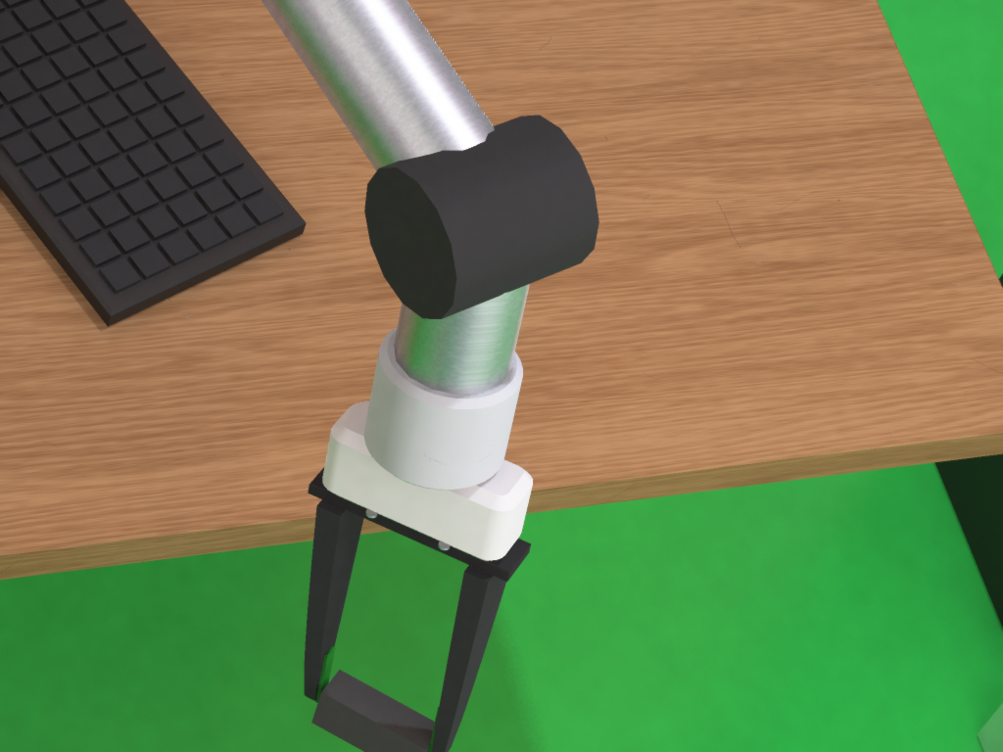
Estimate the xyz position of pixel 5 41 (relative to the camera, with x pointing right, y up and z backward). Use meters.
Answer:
(-0.275, 0.185, -1.664)

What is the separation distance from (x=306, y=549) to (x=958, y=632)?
1.913ft

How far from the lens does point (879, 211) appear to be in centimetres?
177.3

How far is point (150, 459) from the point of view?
61.13 inches

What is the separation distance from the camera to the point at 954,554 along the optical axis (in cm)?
268.6

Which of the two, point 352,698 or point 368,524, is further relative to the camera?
point 368,524

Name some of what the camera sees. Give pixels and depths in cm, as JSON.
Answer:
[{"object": "block", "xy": [370, 718], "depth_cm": 132.2}]

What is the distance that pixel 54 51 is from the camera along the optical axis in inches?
65.64

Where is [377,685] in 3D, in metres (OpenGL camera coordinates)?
(-0.102, -0.254, -2.466)

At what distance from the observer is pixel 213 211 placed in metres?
1.631

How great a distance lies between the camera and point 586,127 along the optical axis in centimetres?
175.3

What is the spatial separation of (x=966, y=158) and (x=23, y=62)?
58.73 inches

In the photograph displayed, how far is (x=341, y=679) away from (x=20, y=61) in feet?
1.591

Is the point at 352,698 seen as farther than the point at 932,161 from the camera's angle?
No

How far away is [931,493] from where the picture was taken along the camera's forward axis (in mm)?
2718

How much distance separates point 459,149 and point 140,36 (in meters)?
0.582

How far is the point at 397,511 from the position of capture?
4.073 feet
